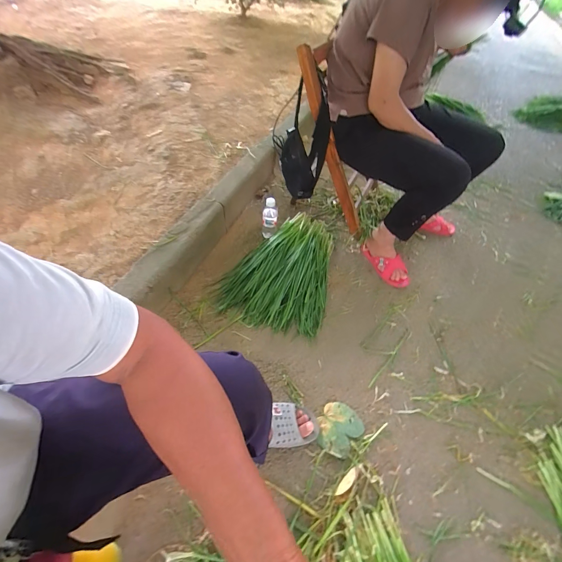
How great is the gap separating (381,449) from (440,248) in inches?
32.95

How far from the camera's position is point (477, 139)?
0.961 metres

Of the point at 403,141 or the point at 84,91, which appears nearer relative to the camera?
the point at 403,141

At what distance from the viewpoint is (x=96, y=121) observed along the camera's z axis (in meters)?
1.442

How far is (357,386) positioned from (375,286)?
384mm

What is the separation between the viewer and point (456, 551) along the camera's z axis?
63.6cm

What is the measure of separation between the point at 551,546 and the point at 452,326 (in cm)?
54.9

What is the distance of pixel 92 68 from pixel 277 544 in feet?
8.050

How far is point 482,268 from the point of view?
115.7cm

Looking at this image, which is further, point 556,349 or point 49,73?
point 49,73

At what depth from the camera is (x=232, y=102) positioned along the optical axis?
171.8cm

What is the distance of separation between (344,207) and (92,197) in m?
0.963

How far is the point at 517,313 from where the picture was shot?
1.032 metres

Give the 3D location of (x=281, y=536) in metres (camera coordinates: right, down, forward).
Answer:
(0.000, 0.187, 0.219)

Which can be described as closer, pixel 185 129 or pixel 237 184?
pixel 237 184

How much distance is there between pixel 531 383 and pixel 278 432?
0.774 metres

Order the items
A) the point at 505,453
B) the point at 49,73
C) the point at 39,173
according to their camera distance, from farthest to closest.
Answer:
the point at 49,73 > the point at 39,173 > the point at 505,453

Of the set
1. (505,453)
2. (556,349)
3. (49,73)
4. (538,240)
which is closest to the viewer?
(505,453)

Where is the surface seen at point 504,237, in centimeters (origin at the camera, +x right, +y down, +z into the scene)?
(97.3, -18.8, 129.9)

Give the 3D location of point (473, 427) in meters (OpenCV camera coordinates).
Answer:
(0.515, 0.391, 0.797)

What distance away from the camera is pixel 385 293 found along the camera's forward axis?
1.058 m

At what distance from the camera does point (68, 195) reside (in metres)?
1.095

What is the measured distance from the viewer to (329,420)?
2.552ft
